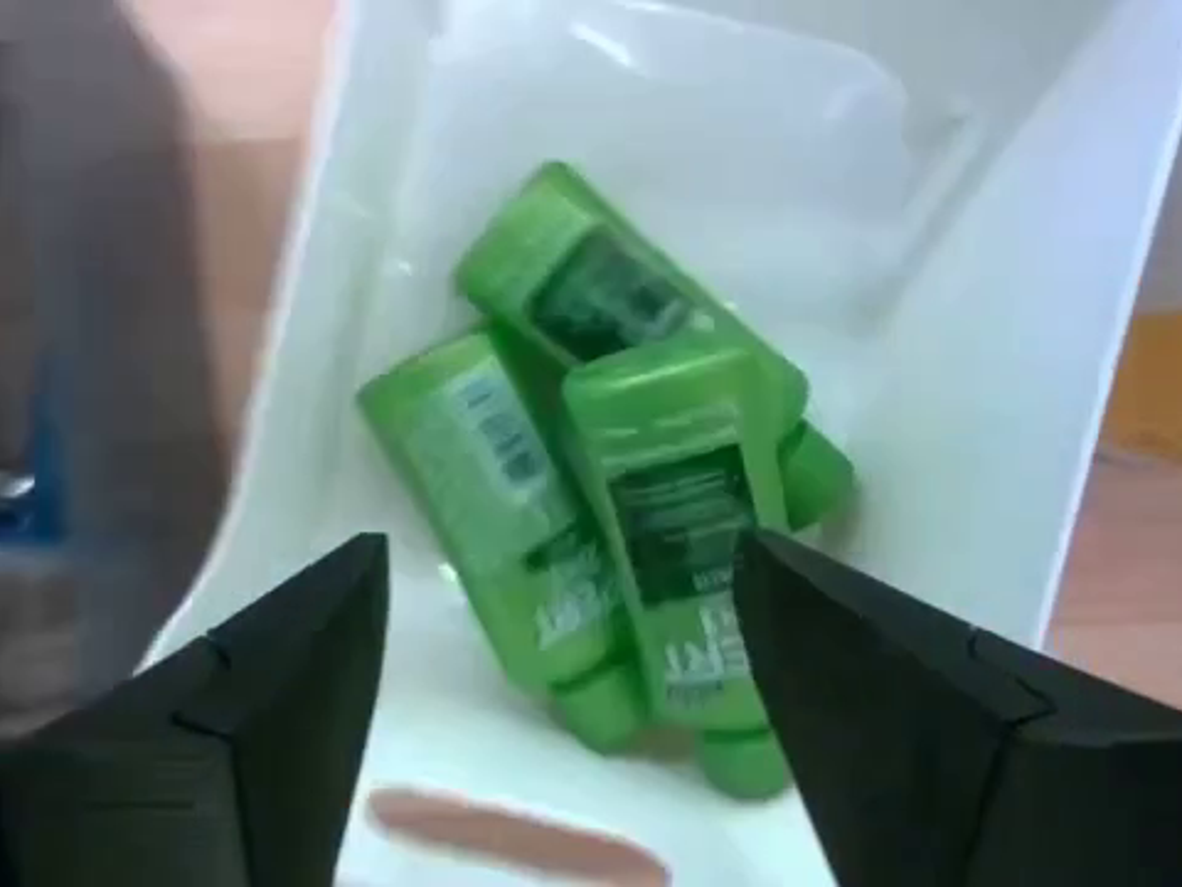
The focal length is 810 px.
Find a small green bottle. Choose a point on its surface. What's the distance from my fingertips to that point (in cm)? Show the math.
Where the fingertips would meet: pixel (580, 577), depth ≈ 10.9 cm
Small green bottle: pixel (449, 415), depth ≈ 17.0 cm
Ahead = object depth − fingertip depth = 17.0 − 10.9 = 6.1 cm
Right of the fingertips ≈ -2.2 cm
Down from the fingertips ≈ -2.4 cm
Straight-line distance = √(ahead² + right² + down²) = √(6.1² + (-2.2)² + (-2.4)²) = 6.9 cm
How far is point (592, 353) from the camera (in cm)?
17.1
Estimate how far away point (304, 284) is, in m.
0.153
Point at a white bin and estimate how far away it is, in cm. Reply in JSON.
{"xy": [887, 158], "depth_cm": 19.0}
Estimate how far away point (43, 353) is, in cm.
20.8
